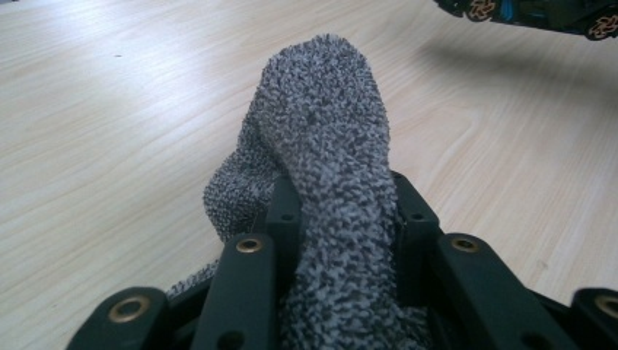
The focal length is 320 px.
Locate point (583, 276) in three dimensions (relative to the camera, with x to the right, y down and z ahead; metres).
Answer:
(0.152, 0.056, 0.174)

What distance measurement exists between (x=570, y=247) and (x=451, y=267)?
0.18 m

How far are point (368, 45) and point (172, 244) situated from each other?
0.24m

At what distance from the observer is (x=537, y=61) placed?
0.31 m

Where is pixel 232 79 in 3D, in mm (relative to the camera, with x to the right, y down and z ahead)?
(-60, -75, 246)

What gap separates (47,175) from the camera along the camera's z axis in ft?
0.58

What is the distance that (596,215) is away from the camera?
0.659ft

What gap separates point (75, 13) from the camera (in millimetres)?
279

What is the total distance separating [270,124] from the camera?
9.8 centimetres

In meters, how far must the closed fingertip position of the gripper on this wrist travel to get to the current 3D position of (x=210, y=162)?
0.11

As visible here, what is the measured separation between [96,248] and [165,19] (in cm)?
22.5

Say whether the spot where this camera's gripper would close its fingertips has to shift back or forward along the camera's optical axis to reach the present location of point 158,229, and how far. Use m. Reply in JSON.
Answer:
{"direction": "forward", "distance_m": 0.052}

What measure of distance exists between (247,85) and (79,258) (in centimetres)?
15.7

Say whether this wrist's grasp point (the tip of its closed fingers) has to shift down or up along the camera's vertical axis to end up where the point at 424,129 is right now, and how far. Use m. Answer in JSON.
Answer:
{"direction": "up", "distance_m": 0.042}

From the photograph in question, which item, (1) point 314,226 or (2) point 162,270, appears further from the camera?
(2) point 162,270

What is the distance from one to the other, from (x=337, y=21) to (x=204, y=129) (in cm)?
19.3

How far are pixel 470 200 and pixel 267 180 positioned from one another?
0.15 metres

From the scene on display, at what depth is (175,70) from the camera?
24.6 cm

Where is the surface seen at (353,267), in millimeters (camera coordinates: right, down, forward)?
(9, 18, 63)

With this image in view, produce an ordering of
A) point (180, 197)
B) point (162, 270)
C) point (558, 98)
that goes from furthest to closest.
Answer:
point (558, 98) → point (180, 197) → point (162, 270)

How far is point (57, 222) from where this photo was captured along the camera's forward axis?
0.16 metres

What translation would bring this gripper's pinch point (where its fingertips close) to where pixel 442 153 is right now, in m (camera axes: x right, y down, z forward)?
(0.083, -0.022, 0.107)

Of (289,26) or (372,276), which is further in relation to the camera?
(289,26)

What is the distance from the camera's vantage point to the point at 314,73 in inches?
3.71

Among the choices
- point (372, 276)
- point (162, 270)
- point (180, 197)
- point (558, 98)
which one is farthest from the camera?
point (558, 98)

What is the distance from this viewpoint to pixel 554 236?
18.7 cm

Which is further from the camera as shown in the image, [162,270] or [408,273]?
[162,270]
